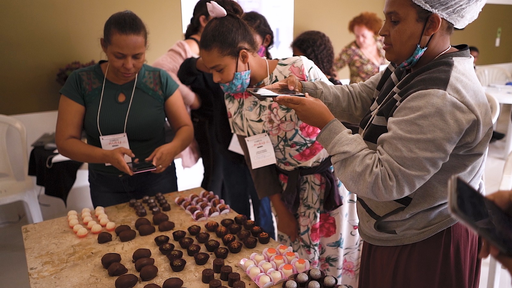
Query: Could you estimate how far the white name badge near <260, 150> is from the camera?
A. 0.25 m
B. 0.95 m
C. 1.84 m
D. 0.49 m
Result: C
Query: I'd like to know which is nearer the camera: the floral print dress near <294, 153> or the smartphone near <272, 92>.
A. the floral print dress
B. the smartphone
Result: B
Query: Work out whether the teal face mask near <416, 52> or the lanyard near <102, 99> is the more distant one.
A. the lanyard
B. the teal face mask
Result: A
